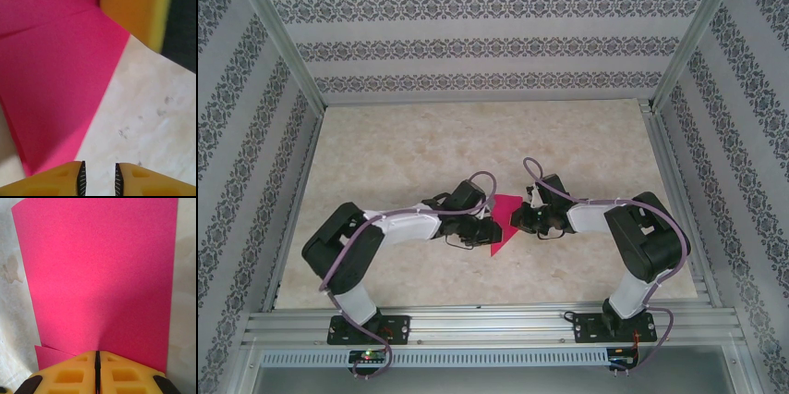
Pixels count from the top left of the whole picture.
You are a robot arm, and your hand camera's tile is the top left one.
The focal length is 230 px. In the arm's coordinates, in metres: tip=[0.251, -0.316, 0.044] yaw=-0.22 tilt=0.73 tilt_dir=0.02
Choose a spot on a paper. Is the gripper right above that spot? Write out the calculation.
Paper: pixel (50, 75)
Going straight down, the gripper lands at: (60, 143)
Gap right in the image ≈ -0.004 m
Gap up in the image ≈ 0.036 m
Image right, in the arm's axes = (cos(yaw), sin(yaw)) = (cos(-0.22), sin(-0.22)) = (0.976, -0.218)
Image up, in the arm's axes = (-sin(yaw), cos(yaw)) = (0.218, 0.976)
Move = gap right × image right + gap up × image up = -0.004 × (0.976, -0.218) + 0.036 × (0.218, 0.976) = (0.004, 0.036) m
Goal = tip + move = (0.251, -0.316) + (0.004, 0.036) = (0.255, -0.280) m
Length of the move = √(0.004² + 0.036²) = 0.036 m
Lined up (within 0.02 m)? 0.036 ≥ 0.02, so no
